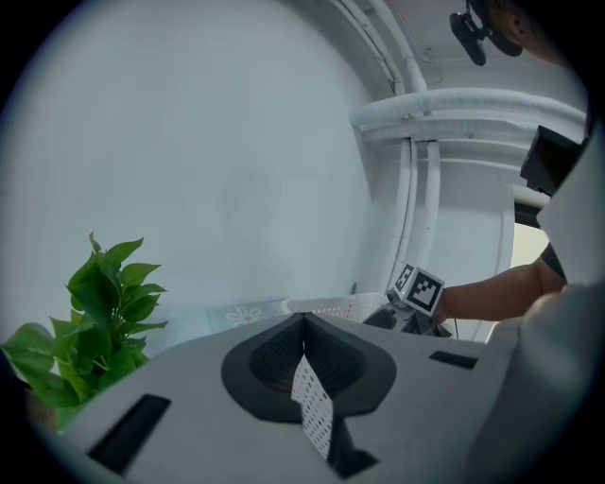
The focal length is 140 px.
Tell me how far into the scene pixel x=313, y=113 sits, measured from the camera.
a: 614 mm b: 1843 mm c: 1064 mm
Answer:
a
how far away is pixel x=356, y=264 from the camera in this shot
a: 4890 mm b: 1205 mm c: 9850 mm d: 2428 mm
Answer:
b
Of pixel x=298, y=289 and pixel x=182, y=242, is the latter farther from the camera?
a: Yes b: No
Answer:
b
i need the depth for pixel x=239, y=151
a: 106 mm b: 454 mm c: 219 mm
Answer:
b
What distance separates pixel x=317, y=245 from the camera?
a: 1618 mm b: 585 mm c: 821 mm d: 1152 mm
Answer:
c
Is pixel x=430, y=222 in excess of 300 mm from the lens?
a: No b: Yes
Answer:
b
Pixel x=430, y=222 to pixel x=182, y=242, how far?
a: 830 mm b: 561 mm c: 1227 mm
Answer:
c
